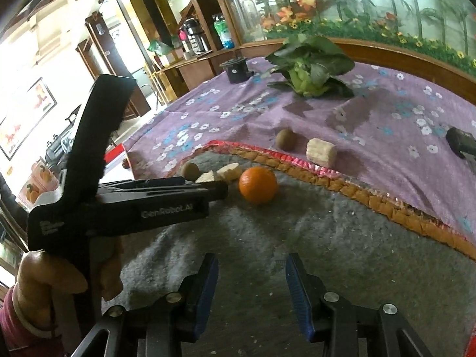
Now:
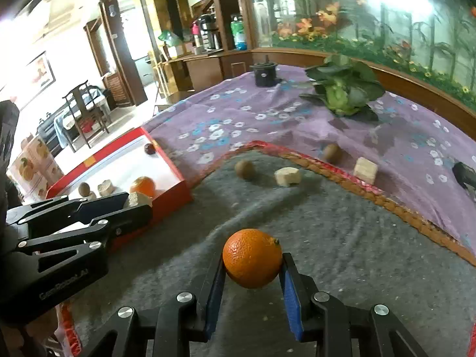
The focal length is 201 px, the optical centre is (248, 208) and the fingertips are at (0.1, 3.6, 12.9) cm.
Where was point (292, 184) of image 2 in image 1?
[233, 180]
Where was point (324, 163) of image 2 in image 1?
[274, 152]
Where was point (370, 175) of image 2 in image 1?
[324, 157]
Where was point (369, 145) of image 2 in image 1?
[333, 124]
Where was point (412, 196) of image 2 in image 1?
[383, 175]
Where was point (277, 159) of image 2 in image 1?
[226, 156]
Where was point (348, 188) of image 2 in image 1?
[296, 176]
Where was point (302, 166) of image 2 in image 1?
[249, 160]
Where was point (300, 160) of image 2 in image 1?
[248, 153]
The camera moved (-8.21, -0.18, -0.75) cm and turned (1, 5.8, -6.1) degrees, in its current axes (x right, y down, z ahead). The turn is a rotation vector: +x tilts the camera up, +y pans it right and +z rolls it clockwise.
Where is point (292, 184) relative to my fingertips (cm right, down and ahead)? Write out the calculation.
Match in image 1: (233, 180)
Lens distortion: small
Corrected for the turn = (233, 180) rotated by (-1, -5.8, 6.1) degrees = (215, 181)
Shift in x = 215 - 292 = -77 px
Pixels from centre = 215 - 248 = -33 px
Depth = (focal length * move right - pixels from centre * move ahead) / shift = (201 * (-8.21) - (-33) * (-0.75)) / (-77) = (-1650.21 - 24.75) / (-77) = -1674.96 / (-77) = 21.8 cm
Right of the camera = (x - centre x) * depth / focal length = (292 - 248) * 21.8 / 201 = 4.8 cm
Down from the camera = (y - centre y) * depth / focal length = (184 - 208) * 21.8 / 201 = -2.6 cm
From the fingertips = (right, down, depth) - fingertips = (4.8, -2.6, 21.8) - (0.1, 3.6, 12.9) = (4.7, -6.2, 8.9) cm
Between the fingers? no
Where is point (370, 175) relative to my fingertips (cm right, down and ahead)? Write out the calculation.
Match in image 1: (324, 157)
Lens distortion: too large to triangulate
Depth: about 20.2 cm
Right of the camera: about 14.2 cm
Down from the camera: about -3.9 cm
From the fingertips = (right, down, depth) - fingertips = (14.2, -3.9, 20.2) - (0.1, 3.6, 12.9) = (14.1, -7.5, 7.3) cm
Between the fingers? no
